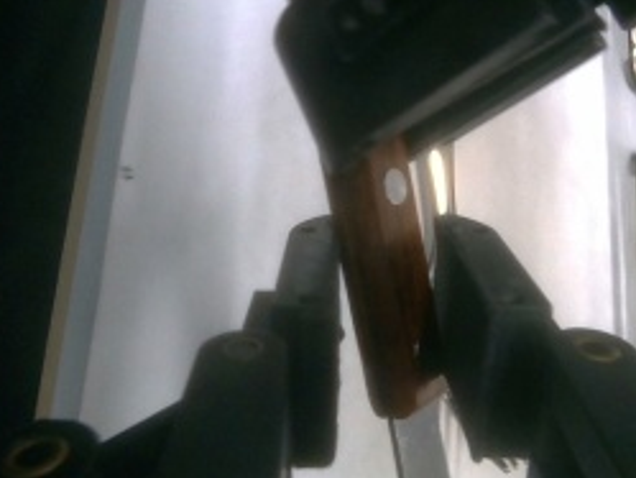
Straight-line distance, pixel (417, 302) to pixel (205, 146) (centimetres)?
About 7.0cm.
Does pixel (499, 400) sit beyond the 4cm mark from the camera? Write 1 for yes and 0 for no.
1
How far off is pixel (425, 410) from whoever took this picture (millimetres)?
About 85mm.
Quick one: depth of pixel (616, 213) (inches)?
About 10.1in.
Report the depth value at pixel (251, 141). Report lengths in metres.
About 0.138m.
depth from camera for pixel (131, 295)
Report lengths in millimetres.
About 117mm.
